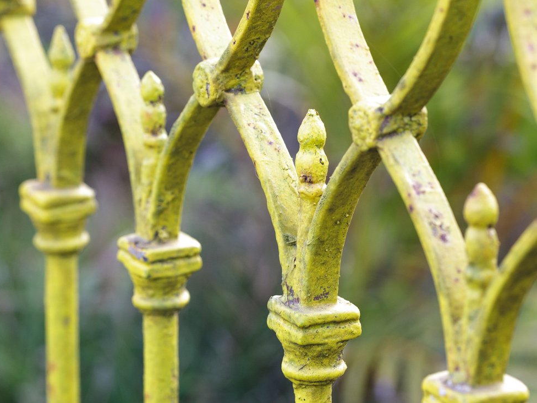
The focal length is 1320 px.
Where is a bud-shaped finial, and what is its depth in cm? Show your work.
Location: (482, 234)
Edges: (480, 183), (482, 286)
Span in the image = √((482 - 480)² + (286 - 183)²) = 103 px
True span ≈ 4.9 cm
Depth = focal length · true span / span in the image = 1320 · 4.9 / 103 = 62.8 cm
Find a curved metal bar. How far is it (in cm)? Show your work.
Location: (431, 231)
Edges: (403, 134), (458, 368)
Span in the image = √((458 - 403)² + (368 - 134)²) = 240 px
True span ≈ 12.2 cm
Depth = focal length · true span / span in the image = 1320 · 12.2 / 240 = 67.1 cm
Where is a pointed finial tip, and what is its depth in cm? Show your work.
Location: (61, 49)
Edges: (59, 26), (62, 69)
Span in the image = √((62 - 59)² + (69 - 26)²) = 43 px
True span ≈ 3.3 cm
Depth = focal length · true span / span in the image = 1320 · 3.3 / 43 = 101.3 cm
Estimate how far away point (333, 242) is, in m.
0.73
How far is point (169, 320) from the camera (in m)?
0.91
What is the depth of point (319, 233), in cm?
72.9
